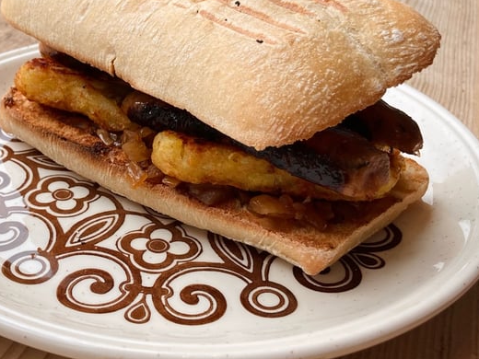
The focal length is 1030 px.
I'm wondering how far the bottom bread slice at pixel (190, 210) is from the toasted bread roll at pixel (223, 35). (Unit: m) Use a full sentence.

The bottom bread slice at pixel (190, 210) lies at a distance from the toasted bread roll at pixel (223, 35) of about 0.068 m.

Distance from camera to the bottom bread slice at pixel (190, 210): does it exceed 0.2 m? Return a boolean.

True

I need the actual distance from the sandwich at pixel (223, 93) to the surface at (449, 8), not the on-screen one. (Unit: m) Use a full sentence.

The straight-line distance between the sandwich at pixel (223, 93) and the surface at (449, 8) is 0.322 m.

The surface at (449, 8) further away than the surface at (345, 170)? Return a boolean.

True

Could you tell me how far apart the surface at (345, 170) and the surface at (238, 167) really are, in m? Use a full sentence.

Going straight from the surface at (345, 170) to the surface at (238, 167) covers 0.042 m.

how far away is the toasted bread roll at pixel (223, 35) from the camera in this shot
(Unit: m) Use a full sentence.

The toasted bread roll at pixel (223, 35) has a depth from the camera of 0.389 m.

What's the camera's distance to the sandwich at pixel (223, 93), in m? Use a full sentence.

The distance between the lens and the sandwich at pixel (223, 93) is 0.378 m.

